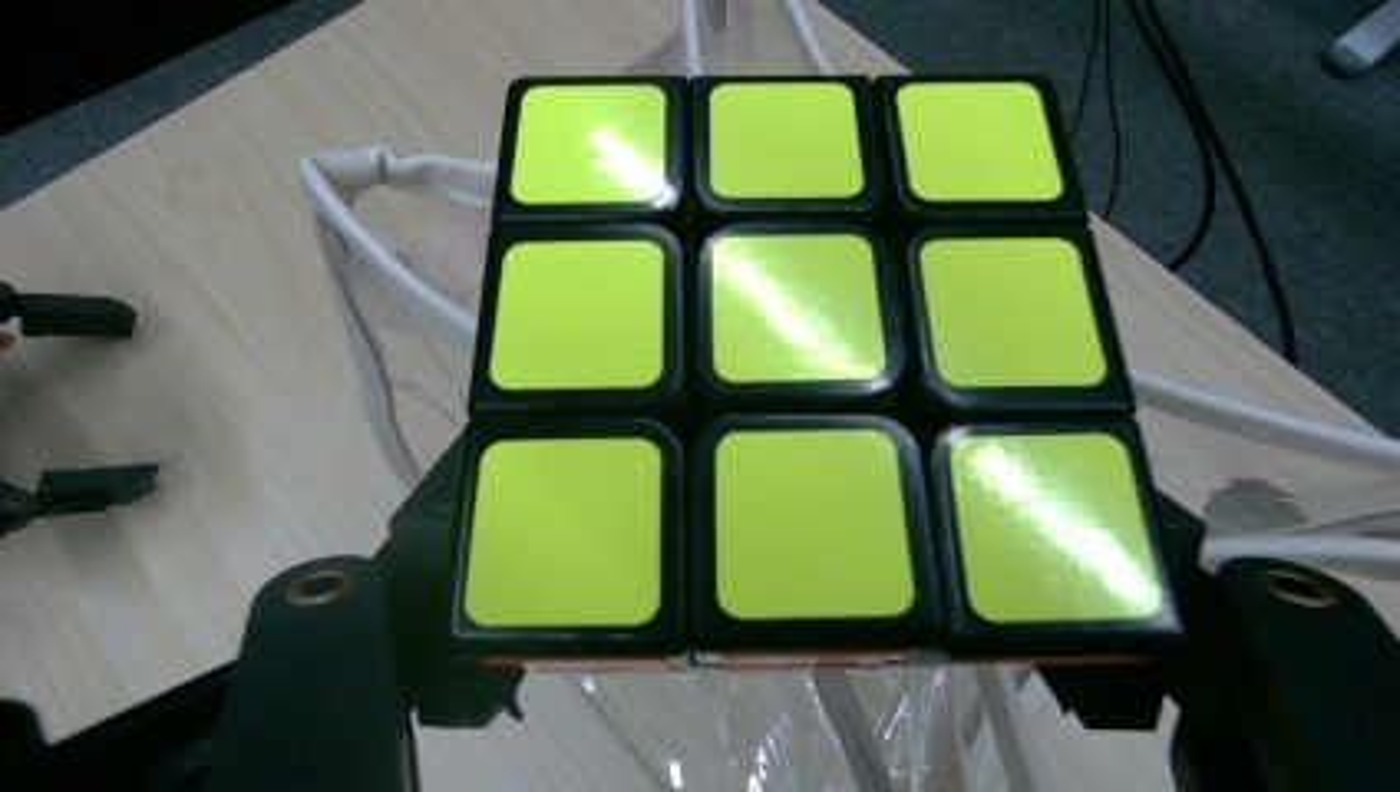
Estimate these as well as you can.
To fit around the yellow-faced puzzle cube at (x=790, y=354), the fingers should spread 7 cm.
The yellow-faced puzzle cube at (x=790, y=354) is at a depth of 7 cm.
